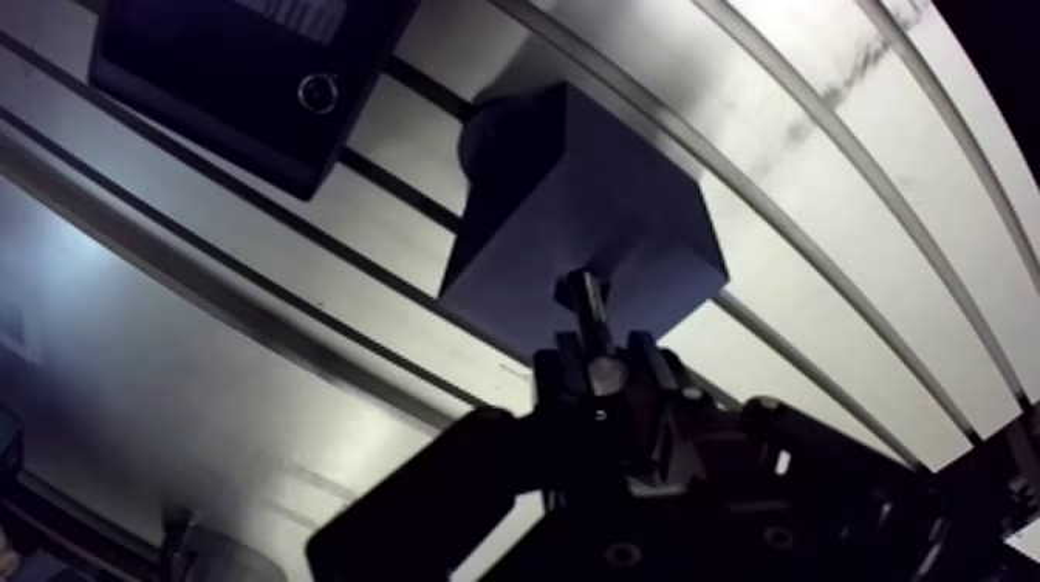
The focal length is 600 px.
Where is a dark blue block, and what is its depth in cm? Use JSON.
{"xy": [582, 203], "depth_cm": 18.2}
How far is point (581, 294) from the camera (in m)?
0.19
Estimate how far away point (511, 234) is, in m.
0.19
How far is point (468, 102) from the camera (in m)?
0.24
